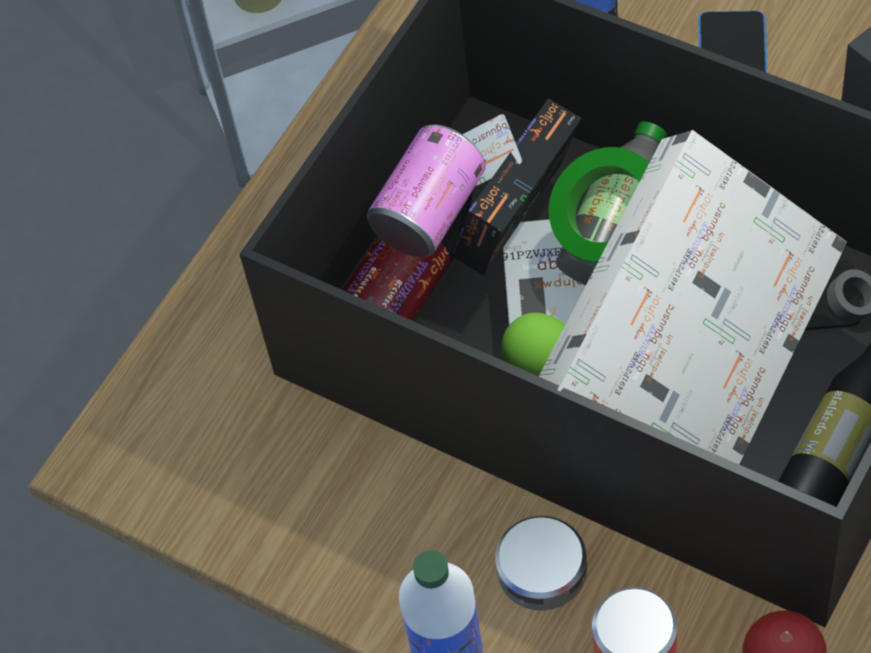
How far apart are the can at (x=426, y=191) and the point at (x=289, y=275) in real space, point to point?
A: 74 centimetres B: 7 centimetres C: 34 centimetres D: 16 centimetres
D
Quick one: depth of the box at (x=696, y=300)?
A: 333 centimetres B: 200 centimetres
B
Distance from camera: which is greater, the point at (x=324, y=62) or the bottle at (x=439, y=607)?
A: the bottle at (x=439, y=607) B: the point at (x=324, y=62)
B
